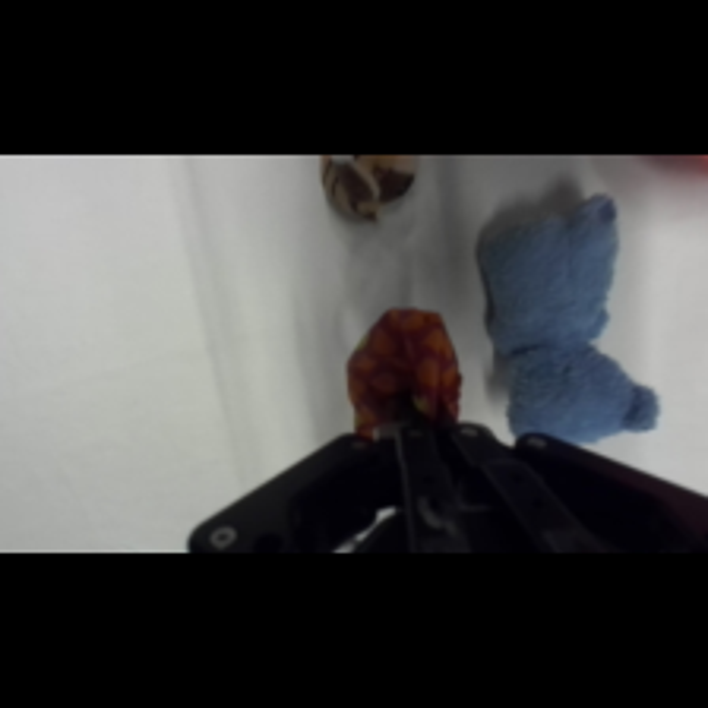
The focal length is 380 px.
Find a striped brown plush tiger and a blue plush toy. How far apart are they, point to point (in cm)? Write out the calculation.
Striped brown plush tiger: pixel (358, 184), depth ≈ 21.4 cm
Blue plush toy: pixel (548, 282), depth ≈ 22.5 cm
Gap in the image plane ≈ 12.4 cm
Depth gap = 22.5 - 21.4 = 1.1 cm
Straight-line distance = √(gap in the image plane² + depth gap²) = √(12.4² + 1.1²) = 12.4 cm
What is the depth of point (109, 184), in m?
0.277
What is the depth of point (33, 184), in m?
0.280
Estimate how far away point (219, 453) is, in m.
0.329
